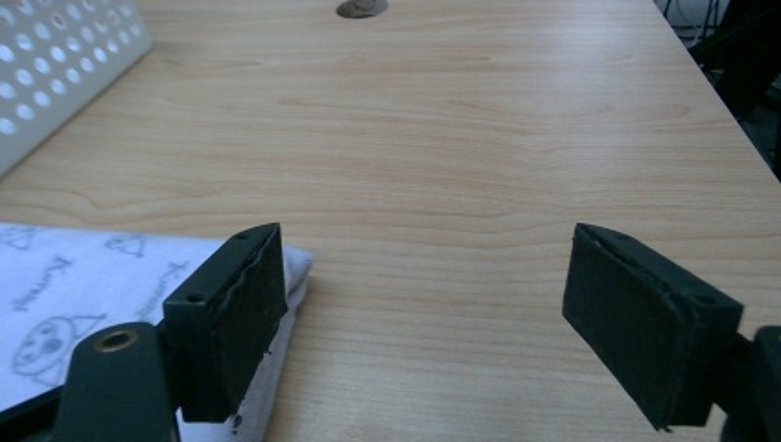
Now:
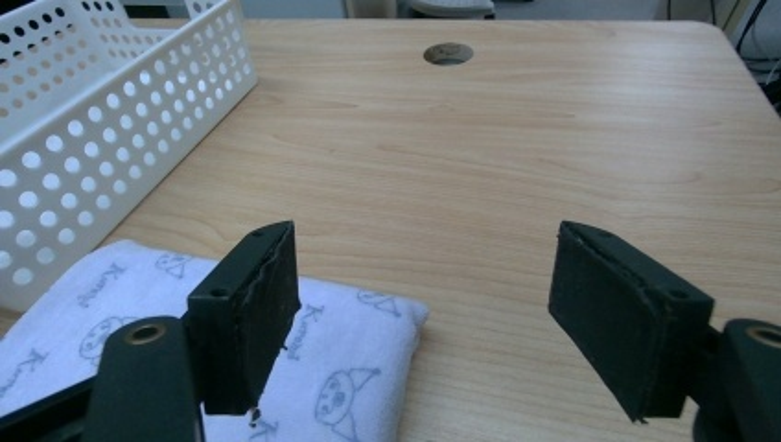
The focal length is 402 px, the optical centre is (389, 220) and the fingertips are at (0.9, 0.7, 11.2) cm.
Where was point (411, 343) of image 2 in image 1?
[295, 299]
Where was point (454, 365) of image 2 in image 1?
[346, 317]
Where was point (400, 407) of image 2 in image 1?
[280, 369]
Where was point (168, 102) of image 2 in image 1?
[26, 61]
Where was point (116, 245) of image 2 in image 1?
out of view
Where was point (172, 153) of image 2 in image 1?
[42, 123]
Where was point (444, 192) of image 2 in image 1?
[348, 141]
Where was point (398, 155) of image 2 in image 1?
[302, 108]
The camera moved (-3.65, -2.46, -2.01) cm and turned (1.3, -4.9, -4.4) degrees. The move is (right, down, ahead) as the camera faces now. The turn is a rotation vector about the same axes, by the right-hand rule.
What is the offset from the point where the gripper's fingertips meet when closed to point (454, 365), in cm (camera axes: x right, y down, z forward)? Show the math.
Same point in image 1: (346, 317)
Lens distortion: small
Without the rotation = (346, 317) rotated by (-1.3, 4.9, 4.4) degrees = (373, 324)
Parallax in x = 373 − 454 = -81 px
Pixels from centre = 373 − 389 = -16 px
Depth = (focal length × move right − pixels from centre × move ahead) ÷ parallax = (402 × (-3.65) − (-16) × (-2.01)) ÷ (-81) = (-1467.3 − 32.16) ÷ (-81) = -1499.46 ÷ (-81) = 18.5 cm
Right of the camera = (x − centre x) × depth ÷ focal length = (454 − 389) × 18.5 ÷ 402 = 3.0 cm
Down from the camera = (y − centre y) × depth ÷ focal length = (365 − 220) × 18.5 ÷ 402 = 6.7 cm
Offset = (right, down, depth) − fingertips = (3.0, 6.7, 18.5) − (0.9, 0.7, 11.2) = (2.1, 6.0, 7.3) cm
Is that point where the fingertips would close? no
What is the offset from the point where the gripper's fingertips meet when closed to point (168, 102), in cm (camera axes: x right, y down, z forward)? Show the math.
Same point in image 1: (26, 61)
Lens distortion: small
Without the rotation = (26, 61) rotated by (-1.3, 4.9, 4.4) degrees = (98, 58)
Parallax in x = 98 − 168 = -70 px
Pixels from centre = 98 − 389 = -291 px
Depth = (focal length × move right − pixels from centre × move ahead) ÷ parallax = (402 × (-3.65) − (-291) × (-2.01)) ÷ (-70) = (-1467.3 − 584.91) ÷ (-70) = -2052.21 ÷ (-70) = 29.3 cm
Right of the camera ≈ -16.2 cm
Down from the camera ≈ -8.7 cm
Offset = (right, down, depth) − fingertips = (-16.2, -8.7, 29.3) − (0.9, 0.7, 11.2) = (-17.1, -9.4, 18.1) cm
Is that point where the fingertips would close? no
